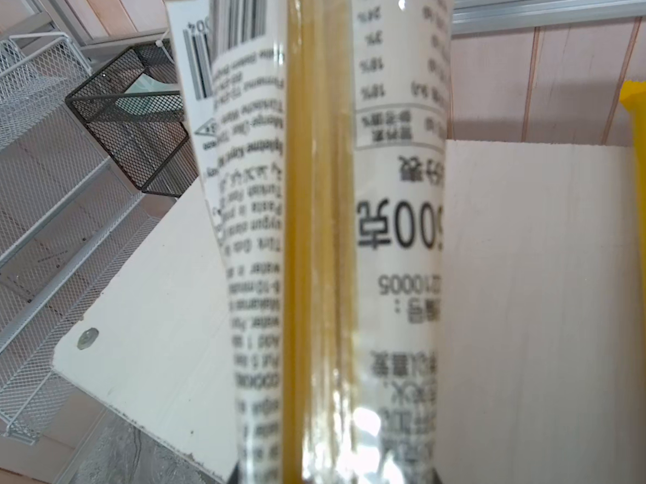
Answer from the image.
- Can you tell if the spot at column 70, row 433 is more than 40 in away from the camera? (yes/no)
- No
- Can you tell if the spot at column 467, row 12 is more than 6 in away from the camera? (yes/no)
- Yes
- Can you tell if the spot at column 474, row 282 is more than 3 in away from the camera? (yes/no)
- Yes
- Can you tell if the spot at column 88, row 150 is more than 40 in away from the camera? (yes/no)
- No
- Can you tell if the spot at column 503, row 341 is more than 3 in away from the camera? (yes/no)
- Yes
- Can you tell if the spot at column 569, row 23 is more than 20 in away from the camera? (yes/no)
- No
